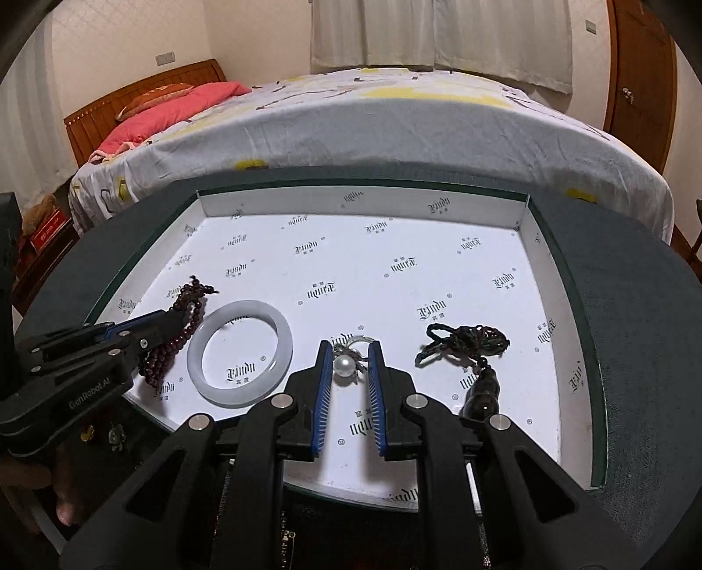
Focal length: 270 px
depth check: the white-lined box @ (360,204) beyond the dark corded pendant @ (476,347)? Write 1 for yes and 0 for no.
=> 1
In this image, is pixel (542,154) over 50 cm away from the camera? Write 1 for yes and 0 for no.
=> 0
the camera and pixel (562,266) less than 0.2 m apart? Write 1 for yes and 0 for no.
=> 1
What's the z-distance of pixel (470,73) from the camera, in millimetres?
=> 1117 mm
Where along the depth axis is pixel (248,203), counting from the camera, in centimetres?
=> 25.1 cm
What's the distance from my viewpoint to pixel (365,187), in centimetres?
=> 21.5 cm
